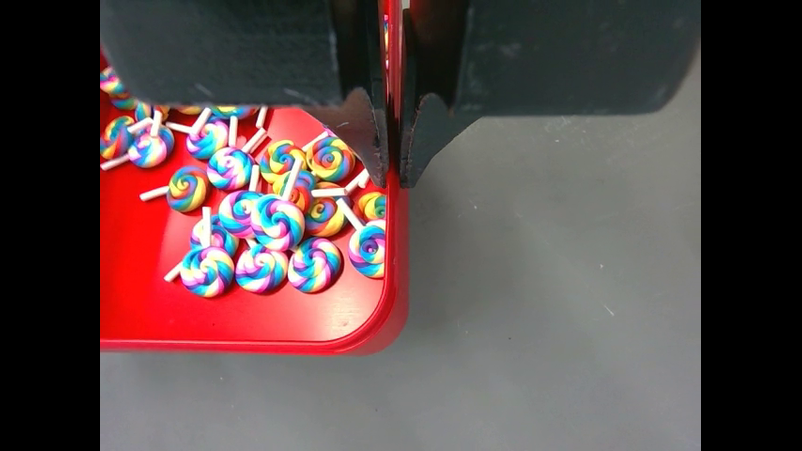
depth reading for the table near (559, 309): 7.8 inches
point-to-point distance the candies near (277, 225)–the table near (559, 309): 6.1 inches
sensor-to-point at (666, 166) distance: 7.5 inches
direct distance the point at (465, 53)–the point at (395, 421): 8.8 inches
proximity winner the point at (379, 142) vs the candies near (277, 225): the point at (379, 142)
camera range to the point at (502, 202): 8.2 inches
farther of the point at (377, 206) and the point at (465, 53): the point at (377, 206)
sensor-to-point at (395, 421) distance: 8.4 inches
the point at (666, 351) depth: 7.2 inches
